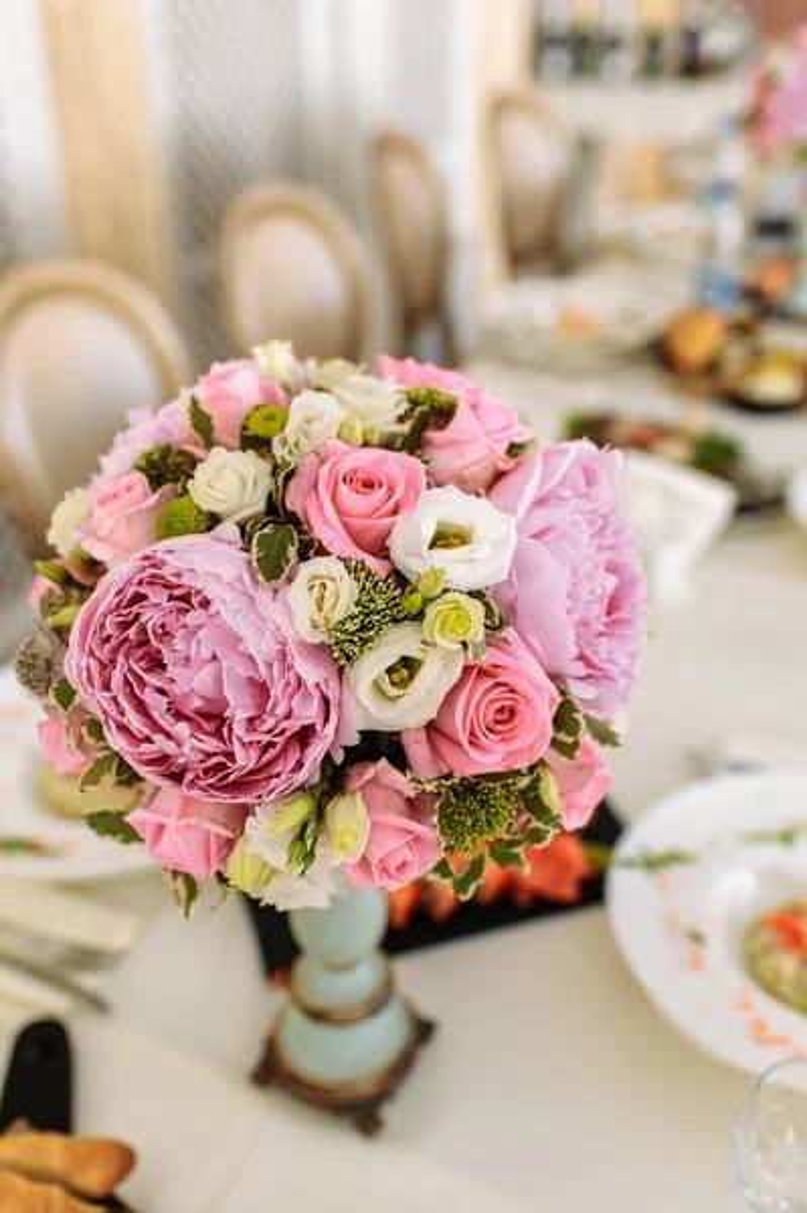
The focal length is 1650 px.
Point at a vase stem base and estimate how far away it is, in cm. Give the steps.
Location: (346, 1092)
Opposite edges: (257, 1084), (411, 1068)
Span in the image = sqrt((411 - 257)^2 + (1084 - 1068)^2) = 155 px
True span ≈ 7.9 cm
Depth = focal length * true span / span in the image = 1650 * 7.9 / 155 = 84.1 cm
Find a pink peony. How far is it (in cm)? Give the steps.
Location: (205, 674)
Opposite edges: (106, 577), (312, 781)
Span in the image = sqrt((312 - 106)^2 + (781 - 577)^2) = 290 px
True span ≈ 11.9 cm
Depth = focal length * true span / span in the image = 1650 * 11.9 / 290 = 67.7 cm
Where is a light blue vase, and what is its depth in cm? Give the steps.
Location: (342, 1013)
Opposite edges: (340, 1110), (348, 890)
Span in the image = sqrt((348 - 340)^2 + (1110 - 890)^2) = 220 px
True span ≈ 11.2 cm
Depth = focal length * true span / span in the image = 1650 * 11.2 / 220 = 84.0 cm
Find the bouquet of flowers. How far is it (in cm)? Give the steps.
Location: (334, 627)
Opposite edges: (25, 645), (638, 615)
Span in the image = sqrt((638 - 25)^2 + (645 - 615)^2) = 614 px
True span ≈ 25.9 cm
Depth = focal length * true span / span in the image = 1650 * 25.9 / 614 = 69.6 cm
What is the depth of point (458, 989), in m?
0.91
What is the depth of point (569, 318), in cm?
177.6
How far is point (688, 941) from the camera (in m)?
0.90
